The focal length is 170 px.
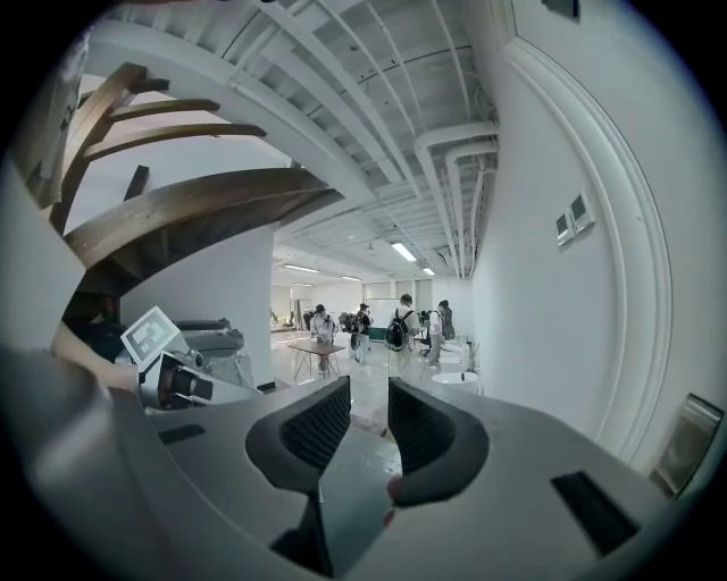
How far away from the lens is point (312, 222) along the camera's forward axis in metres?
2.128

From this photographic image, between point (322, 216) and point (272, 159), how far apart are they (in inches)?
57.67

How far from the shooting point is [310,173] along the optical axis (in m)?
1.218

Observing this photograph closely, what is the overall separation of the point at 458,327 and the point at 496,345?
3412 mm

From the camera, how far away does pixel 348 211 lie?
1900 millimetres

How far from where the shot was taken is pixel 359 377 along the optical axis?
336.5 cm

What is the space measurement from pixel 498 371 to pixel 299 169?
245.2 centimetres

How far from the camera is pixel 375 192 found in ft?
5.187

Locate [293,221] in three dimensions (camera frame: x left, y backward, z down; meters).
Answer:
(0.987, -2.069, -0.972)

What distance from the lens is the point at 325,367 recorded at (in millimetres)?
3371

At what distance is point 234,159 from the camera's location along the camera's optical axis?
1523 mm

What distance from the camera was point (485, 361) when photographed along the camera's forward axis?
2.166 meters

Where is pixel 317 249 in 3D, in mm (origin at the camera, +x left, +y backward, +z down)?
(1057, -3442, -961)

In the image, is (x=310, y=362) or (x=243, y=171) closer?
(x=243, y=171)

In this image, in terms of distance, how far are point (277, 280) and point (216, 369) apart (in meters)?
3.903

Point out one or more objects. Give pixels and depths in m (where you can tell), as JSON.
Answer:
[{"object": "lock", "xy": [687, 441]}, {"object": "table", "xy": [320, 351], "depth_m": 2.934}]

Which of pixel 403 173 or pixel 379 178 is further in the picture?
pixel 379 178

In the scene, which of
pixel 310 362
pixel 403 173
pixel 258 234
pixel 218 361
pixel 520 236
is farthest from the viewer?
pixel 310 362
